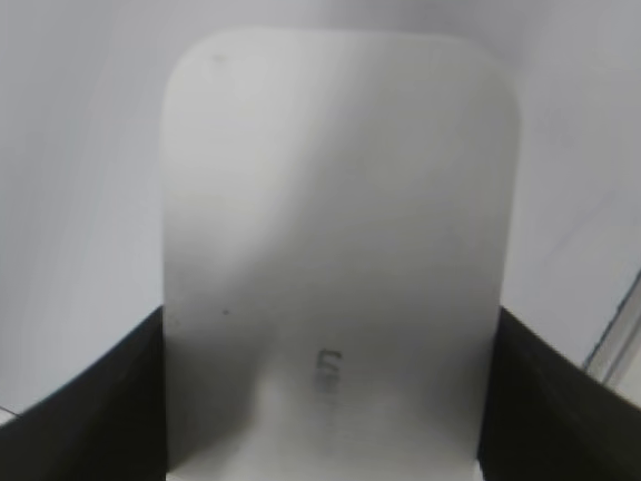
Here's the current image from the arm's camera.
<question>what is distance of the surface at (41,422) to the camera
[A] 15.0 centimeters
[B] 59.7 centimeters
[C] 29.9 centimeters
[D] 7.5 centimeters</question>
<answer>[D] 7.5 centimeters</answer>
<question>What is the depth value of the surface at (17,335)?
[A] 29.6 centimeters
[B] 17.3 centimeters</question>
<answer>[A] 29.6 centimeters</answer>
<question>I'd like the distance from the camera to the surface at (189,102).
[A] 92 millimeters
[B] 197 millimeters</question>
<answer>[A] 92 millimeters</answer>
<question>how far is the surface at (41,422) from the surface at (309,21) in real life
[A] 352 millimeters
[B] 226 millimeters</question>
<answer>[B] 226 millimeters</answer>
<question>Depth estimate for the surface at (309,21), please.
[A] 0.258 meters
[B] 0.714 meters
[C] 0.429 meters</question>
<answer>[A] 0.258 meters</answer>
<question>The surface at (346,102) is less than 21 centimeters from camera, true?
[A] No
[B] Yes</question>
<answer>[B] Yes</answer>
